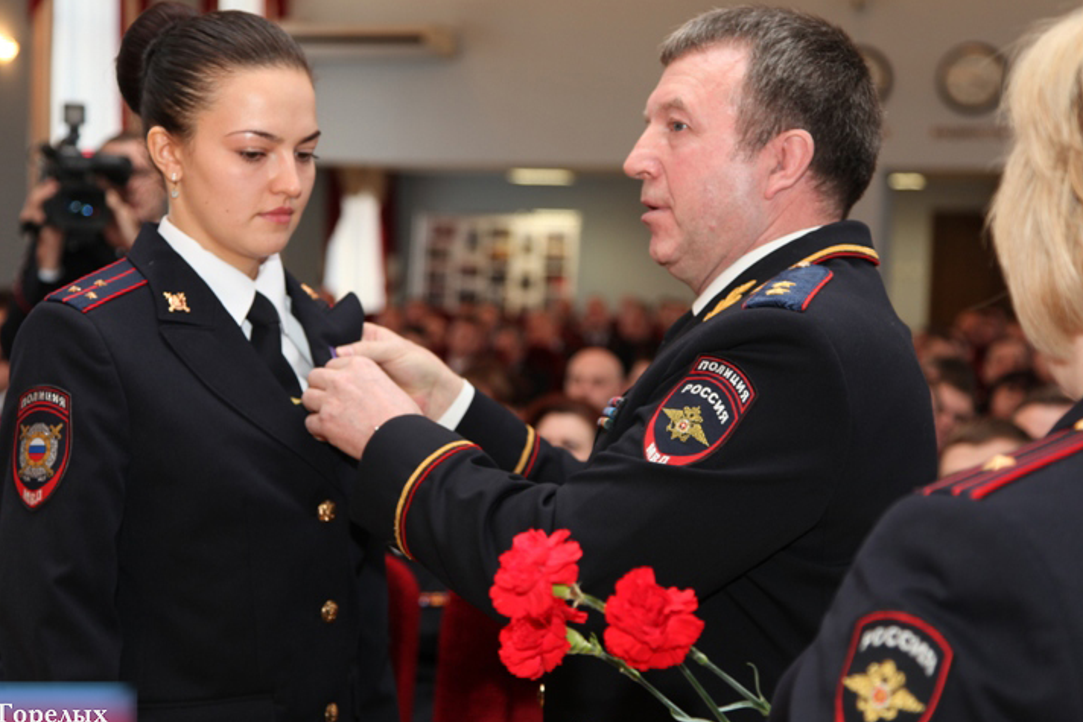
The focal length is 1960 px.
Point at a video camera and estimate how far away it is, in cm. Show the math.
Position in the image: (79, 180)
Opposite edges: (75, 104), (84, 233)
Apparent span = √((84 − 75)² + (233 − 104)²) = 129 px
True span ≈ 24.5 cm
Depth = focal length × true span ÷ apparent span = 1960 × 24.5 ÷ 129 = 372.2 cm
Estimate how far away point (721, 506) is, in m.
2.189
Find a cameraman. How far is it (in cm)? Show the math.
Position in the image: (81, 247)
Opposite edges: (0, 344), (149, 158)
Apparent span = √((149 − 0)² + (344 − 158)²) = 238 px
True span ≈ 45.8 cm
Depth = focal length × true span ÷ apparent span = 1960 × 45.8 ÷ 238 = 377.2 cm
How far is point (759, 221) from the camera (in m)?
2.402
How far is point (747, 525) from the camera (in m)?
2.197
